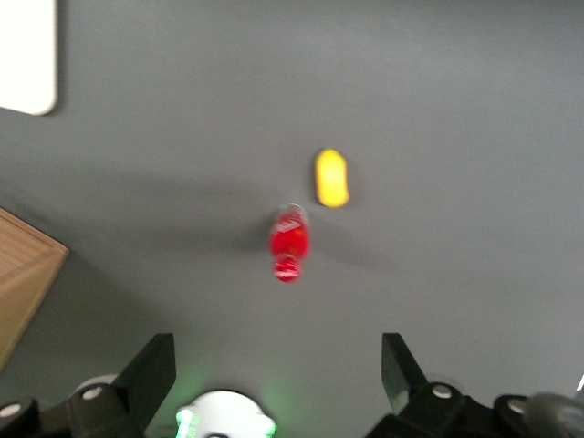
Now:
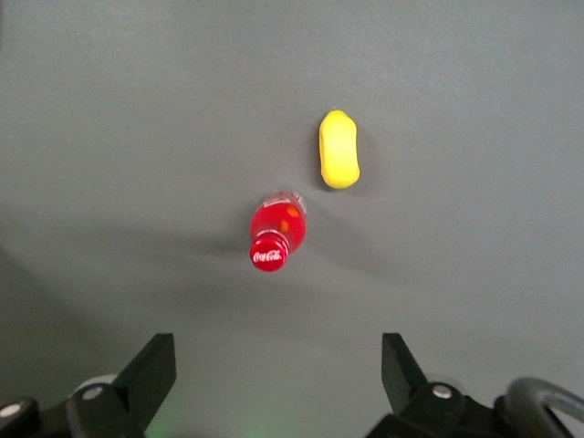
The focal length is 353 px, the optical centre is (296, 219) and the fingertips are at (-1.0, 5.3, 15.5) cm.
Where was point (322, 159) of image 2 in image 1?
[319, 187]
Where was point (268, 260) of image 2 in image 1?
[287, 276]
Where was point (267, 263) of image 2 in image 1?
[286, 278]
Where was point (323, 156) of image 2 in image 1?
[319, 185]
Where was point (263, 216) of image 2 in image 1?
[278, 241]
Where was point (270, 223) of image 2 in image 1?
[285, 248]
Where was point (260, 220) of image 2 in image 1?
[276, 244]
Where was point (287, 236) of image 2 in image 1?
[298, 255]
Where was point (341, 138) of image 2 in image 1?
[333, 172]
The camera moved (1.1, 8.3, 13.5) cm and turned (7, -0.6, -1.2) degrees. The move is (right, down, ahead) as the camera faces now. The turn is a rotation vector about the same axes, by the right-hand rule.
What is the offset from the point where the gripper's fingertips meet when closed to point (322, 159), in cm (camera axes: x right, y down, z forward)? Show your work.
In image 1: (319, 187)
Lens distortion: small
With the camera's turn undone = (319, 187) rotated by (-7, 0.6, 1.2) degrees = (323, 231)
Parallax in y = 231 - 159 = 72 px
Pixels from centre = 231 - 219 = 12 px
Depth = (focal length * move down - pixels from centre * move ahead) / parallax = (353 * 8.3 - 12 * 13.5) / 72 = (2929.9 - 162) / 72 = 2767.9 / 72 = 38.4 cm
Right of the camera = (x - centre x) * depth / focal length = (322 - 296) * 38.4 / 353 = 2.8 cm
Down from the camera = (y - centre y) * depth / focal length = (159 - 219) * 38.4 / 353 = -6.5 cm
From the fingertips = (right, down, depth) - fingertips = (2.8, -6.5, 38.4) - (-1.0, 5.3, 15.5) = (3.8, -11.8, 22.9) cm
Between the fingers? no
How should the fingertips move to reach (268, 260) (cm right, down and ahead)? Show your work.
In image 1: (287, 276)
Lens distortion: small
With the camera's turn undone = (287, 276) rotated by (-7, 0.6, 1.2) degrees = (289, 321)
Parallax in y = 321 - 260 = 61 px
Pixels from centre = 321 - 219 = 102 px
Depth = (focal length * move down - pixels from centre * move ahead) / parallax = (353 * 8.3 - 102 * 13.5) / 61 = (2929.9 - 1377) / 61 = 1552.9 / 61 = 25.5 cm
Right of the camera = (x - centre x) * depth / focal length = (268 - 296) * 25.5 / 353 = -2.0 cm
Down from the camera = (y - centre y) * depth / focal length = (260 - 219) * 25.5 / 353 = 3.0 cm
From the fingertips = (right, down, depth) - fingertips = (-2.0, 3.0, 25.5) - (-1.0, 5.3, 15.5) = (-1.0, -2.3, 10.0) cm
Between the fingers? no
